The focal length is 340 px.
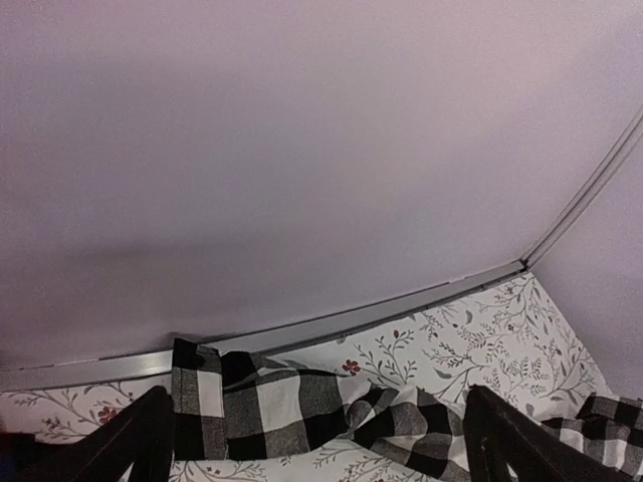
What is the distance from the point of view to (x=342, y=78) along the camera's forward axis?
160 millimetres

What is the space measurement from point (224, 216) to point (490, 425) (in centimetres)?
17.0

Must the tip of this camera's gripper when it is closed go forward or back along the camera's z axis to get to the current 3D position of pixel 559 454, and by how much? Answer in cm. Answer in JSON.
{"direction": "back", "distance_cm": 4.3}

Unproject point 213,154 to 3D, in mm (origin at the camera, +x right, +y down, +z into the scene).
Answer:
(-52, -41, 161)

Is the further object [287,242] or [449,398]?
[449,398]

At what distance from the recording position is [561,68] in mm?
225

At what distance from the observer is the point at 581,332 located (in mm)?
561

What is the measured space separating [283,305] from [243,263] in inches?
3.45

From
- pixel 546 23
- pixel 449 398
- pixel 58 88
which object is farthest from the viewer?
pixel 449 398

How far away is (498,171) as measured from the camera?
12.02 inches

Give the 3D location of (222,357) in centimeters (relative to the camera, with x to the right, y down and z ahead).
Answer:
(-8.8, 11.2, 29.4)

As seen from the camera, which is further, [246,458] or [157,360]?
[157,360]

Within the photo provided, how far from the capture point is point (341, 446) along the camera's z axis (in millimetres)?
270

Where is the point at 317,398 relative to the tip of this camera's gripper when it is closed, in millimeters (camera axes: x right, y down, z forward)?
(-1, 90, 183)

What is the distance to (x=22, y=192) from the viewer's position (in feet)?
0.39

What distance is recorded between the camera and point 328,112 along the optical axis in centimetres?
17.3

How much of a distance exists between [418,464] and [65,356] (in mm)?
324

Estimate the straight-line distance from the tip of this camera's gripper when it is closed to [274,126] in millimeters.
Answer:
131

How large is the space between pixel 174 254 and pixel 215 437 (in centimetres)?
15.8

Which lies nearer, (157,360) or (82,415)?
(82,415)

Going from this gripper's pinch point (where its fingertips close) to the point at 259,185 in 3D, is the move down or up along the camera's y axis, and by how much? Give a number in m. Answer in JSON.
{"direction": "up", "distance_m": 0.081}

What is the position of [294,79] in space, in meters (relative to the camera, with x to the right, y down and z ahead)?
(-0.011, -0.074, 0.150)

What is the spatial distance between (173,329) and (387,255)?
0.682ft

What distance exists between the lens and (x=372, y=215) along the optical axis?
0.865 ft

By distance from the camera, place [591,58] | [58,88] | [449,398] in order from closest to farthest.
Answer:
[58,88] → [591,58] → [449,398]

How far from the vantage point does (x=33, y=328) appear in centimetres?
18.3

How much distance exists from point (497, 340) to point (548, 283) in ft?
1.04
